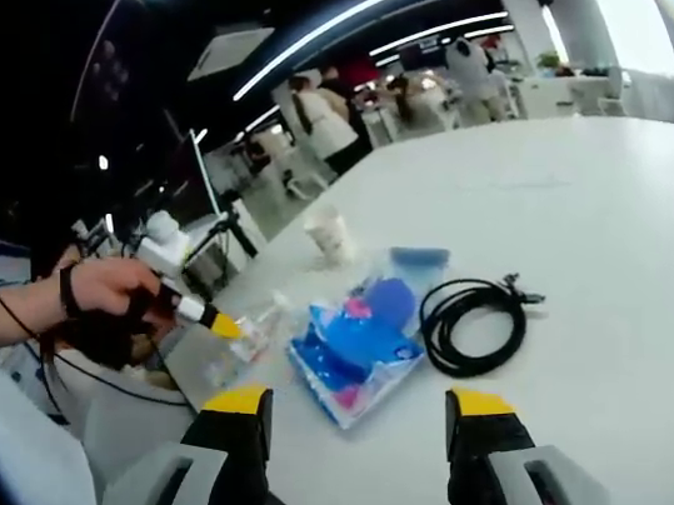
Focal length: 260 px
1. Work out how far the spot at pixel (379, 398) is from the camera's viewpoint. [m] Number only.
0.20
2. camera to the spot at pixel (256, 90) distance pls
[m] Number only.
3.90
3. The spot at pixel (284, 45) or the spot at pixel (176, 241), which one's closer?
spot at pixel (176, 241)
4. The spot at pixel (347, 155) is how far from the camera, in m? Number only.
2.16
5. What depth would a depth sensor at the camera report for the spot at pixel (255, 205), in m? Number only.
4.24
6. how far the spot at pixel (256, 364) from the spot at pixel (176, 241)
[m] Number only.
0.20
